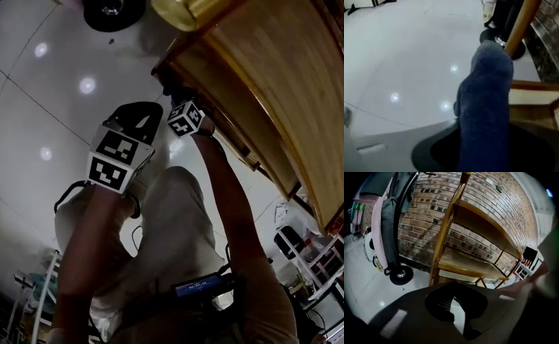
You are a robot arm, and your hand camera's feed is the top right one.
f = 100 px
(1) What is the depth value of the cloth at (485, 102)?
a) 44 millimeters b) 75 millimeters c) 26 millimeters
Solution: b
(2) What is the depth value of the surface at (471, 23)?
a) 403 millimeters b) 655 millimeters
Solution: b
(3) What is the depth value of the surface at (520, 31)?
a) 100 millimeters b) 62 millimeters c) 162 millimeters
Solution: a
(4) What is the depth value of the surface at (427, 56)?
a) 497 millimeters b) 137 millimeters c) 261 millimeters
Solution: a
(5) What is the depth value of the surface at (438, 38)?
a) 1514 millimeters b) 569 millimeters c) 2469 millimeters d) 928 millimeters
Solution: b
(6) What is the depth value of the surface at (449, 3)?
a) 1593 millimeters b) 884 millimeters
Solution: b
